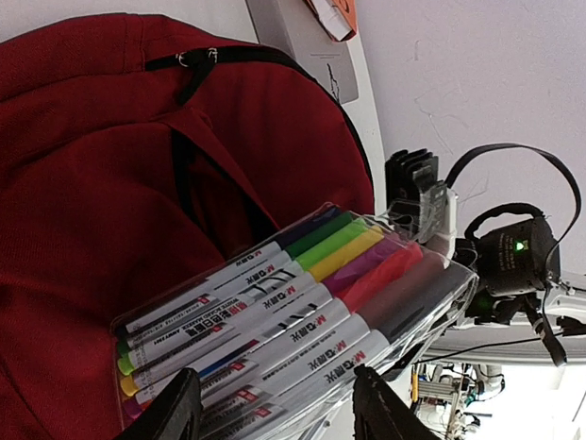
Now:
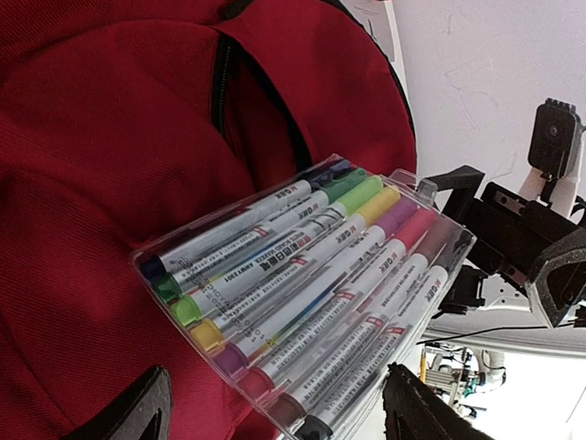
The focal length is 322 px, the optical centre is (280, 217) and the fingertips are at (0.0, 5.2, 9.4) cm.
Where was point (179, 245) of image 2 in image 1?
[144, 315]
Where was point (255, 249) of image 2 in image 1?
[190, 317]
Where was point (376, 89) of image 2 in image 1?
[331, 141]
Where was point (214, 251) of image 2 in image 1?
[164, 320]
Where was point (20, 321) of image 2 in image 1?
[28, 382]
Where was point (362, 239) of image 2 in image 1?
[292, 301]
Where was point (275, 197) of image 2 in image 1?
[235, 265]
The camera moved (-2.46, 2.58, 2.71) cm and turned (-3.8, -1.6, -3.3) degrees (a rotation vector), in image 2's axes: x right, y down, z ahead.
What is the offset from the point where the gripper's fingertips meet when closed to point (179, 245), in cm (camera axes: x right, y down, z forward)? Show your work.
Same point in image 1: (144, 315)
Lens distortion: too large to triangulate
Depth by eye ~ 12.5 cm
Right of the camera ~ -4.1 cm
Down from the camera ~ 1.1 cm
From the fingertips = (right, down, depth) - fingertips = (-4.1, 1.1, 12.5) - (0.0, 5.2, 9.4) = (-4.1, -4.1, 3.1) cm
Would closing now pinch that exact spot? no
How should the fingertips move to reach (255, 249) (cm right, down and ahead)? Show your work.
Same point in image 1: (190, 317)
Lens distortion: too large to triangulate
Depth by eye ~ 13.3 cm
Right of the camera = (x - centre x) * depth / focal length = (255 - 280) * 13.3 / 322 = -1.0 cm
Down from the camera = (y - centre y) * depth / focal length = (249 - 217) * 13.3 / 322 = 1.3 cm
From the fingertips = (right, down, depth) - fingertips = (-1.0, 1.3, 13.3) - (0.0, 5.2, 9.4) = (-1.0, -3.9, 3.9) cm
Would closing now pinch that exact spot? no
